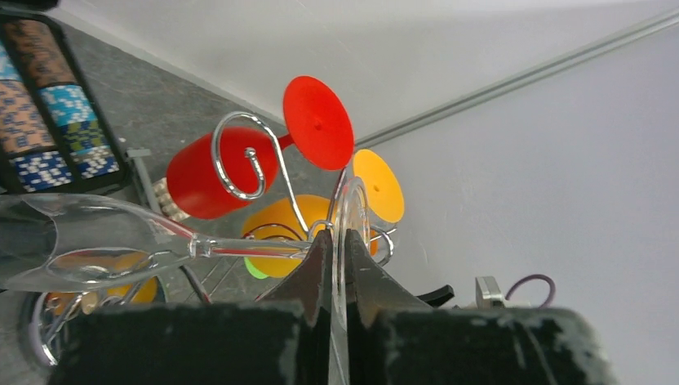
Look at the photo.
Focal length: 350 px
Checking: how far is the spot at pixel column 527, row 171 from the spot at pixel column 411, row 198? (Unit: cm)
Estimated: 29.5 cm.
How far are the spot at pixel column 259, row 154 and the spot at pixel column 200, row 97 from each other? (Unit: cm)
About 40.2 cm apart.
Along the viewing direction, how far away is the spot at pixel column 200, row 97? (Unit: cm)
64.2 cm, roughly.
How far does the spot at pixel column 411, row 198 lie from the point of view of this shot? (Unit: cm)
The spot at pixel column 411, row 198 sits about 97.1 cm away.
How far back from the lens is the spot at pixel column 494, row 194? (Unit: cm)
About 85.7 cm.
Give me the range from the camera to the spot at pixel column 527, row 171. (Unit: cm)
The camera is 82.5 cm from the spot at pixel column 527, row 171.
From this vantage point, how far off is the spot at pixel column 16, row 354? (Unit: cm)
The spot at pixel column 16, row 354 sits about 34.1 cm away.
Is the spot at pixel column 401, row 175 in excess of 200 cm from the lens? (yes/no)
no
